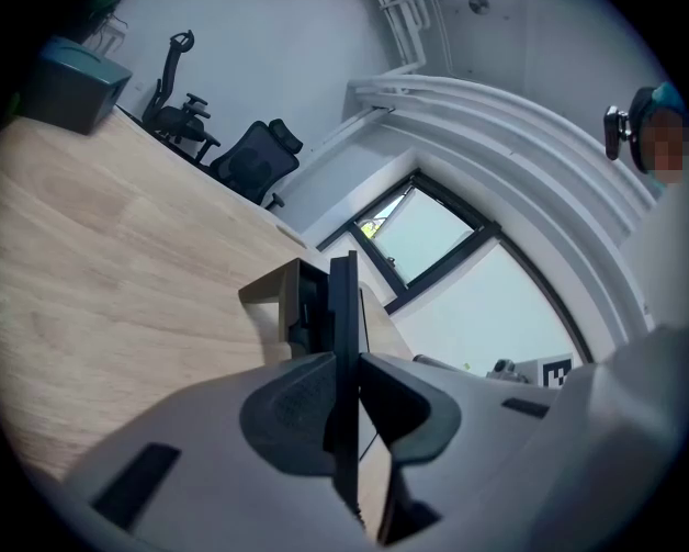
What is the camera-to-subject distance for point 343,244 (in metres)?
1.555

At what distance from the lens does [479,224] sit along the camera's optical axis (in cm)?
99.8

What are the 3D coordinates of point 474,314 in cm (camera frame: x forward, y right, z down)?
(93.4, 87.2, 26.2)

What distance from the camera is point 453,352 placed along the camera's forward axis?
3.059 feet

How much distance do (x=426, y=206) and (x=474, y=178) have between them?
553 millimetres

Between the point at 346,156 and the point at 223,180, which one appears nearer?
the point at 223,180

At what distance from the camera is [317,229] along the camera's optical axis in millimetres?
1439

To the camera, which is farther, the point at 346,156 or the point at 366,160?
the point at 346,156

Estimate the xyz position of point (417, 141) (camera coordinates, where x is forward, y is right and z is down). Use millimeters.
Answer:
(1165, 656, -1212)

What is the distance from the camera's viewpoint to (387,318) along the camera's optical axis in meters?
0.806

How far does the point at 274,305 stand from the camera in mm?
207

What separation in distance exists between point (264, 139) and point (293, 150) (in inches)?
9.87

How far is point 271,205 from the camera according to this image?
0.970 metres

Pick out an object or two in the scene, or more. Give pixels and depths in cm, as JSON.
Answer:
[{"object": "slim black telephone handset", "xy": [342, 285], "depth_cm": 11.4}]

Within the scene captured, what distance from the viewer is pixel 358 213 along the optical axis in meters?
1.493

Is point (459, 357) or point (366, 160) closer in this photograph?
point (459, 357)

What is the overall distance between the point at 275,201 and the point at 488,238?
1452 millimetres

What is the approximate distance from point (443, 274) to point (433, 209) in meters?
0.702
